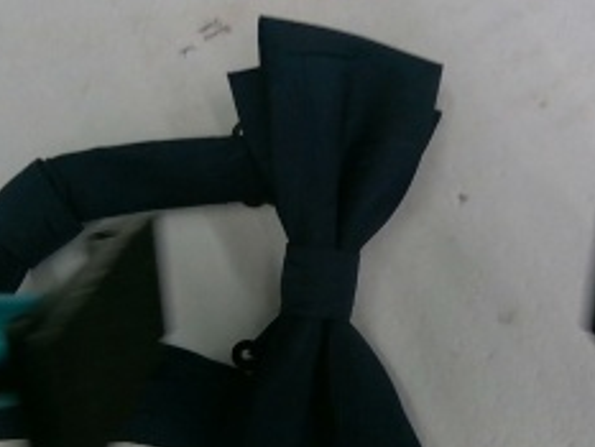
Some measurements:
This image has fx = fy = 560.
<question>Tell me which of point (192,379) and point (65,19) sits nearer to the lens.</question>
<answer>I'd say point (192,379).</answer>
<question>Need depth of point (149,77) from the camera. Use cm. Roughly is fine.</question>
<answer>16 cm, roughly.</answer>
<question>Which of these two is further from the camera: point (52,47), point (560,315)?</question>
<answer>Point (52,47).</answer>
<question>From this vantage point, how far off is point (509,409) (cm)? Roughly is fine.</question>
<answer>13 cm or so.</answer>
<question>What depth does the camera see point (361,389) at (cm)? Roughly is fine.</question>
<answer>11 cm.</answer>
